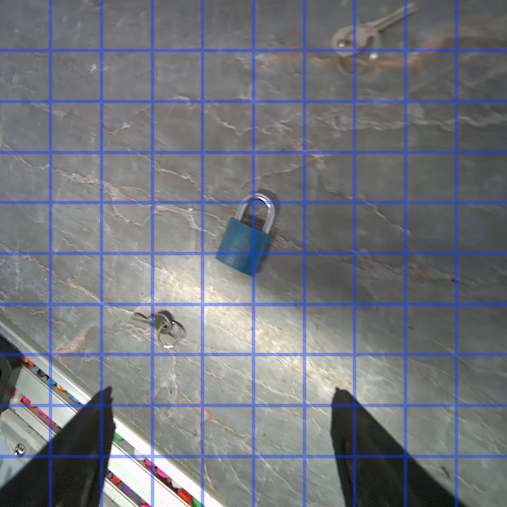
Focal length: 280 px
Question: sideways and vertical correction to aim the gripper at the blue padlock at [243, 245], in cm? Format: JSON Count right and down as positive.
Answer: {"right_cm": 1.4, "down_cm": -1.5}

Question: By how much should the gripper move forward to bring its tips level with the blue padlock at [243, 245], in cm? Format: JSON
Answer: {"value_cm": 8.0}

